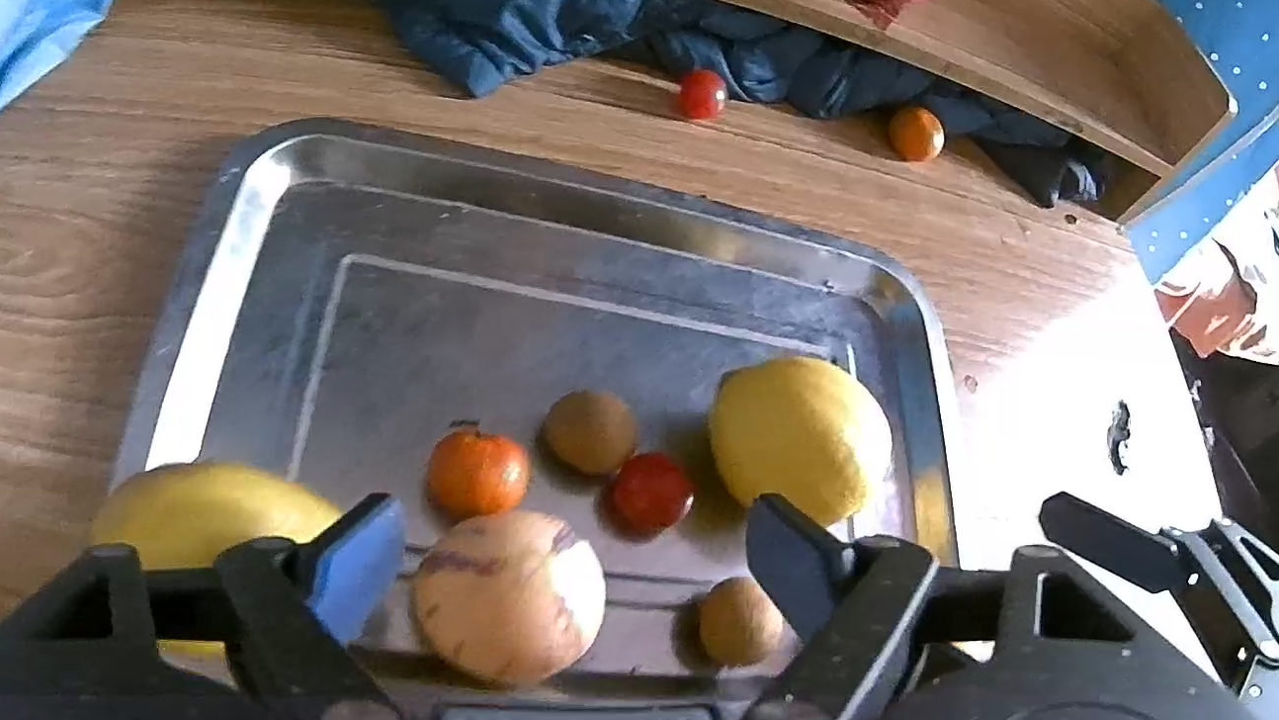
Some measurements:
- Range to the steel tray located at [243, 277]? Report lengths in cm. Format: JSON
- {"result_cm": 23.9}
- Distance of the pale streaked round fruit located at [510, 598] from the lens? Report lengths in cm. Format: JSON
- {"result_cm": 17.4}
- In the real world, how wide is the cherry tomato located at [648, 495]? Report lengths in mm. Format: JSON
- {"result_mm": 27}
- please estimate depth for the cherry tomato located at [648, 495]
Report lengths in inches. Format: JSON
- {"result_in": 8.9}
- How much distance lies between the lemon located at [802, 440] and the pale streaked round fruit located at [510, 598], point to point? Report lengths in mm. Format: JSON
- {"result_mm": 101}
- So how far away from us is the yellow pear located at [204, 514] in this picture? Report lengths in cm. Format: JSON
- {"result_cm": 15.4}
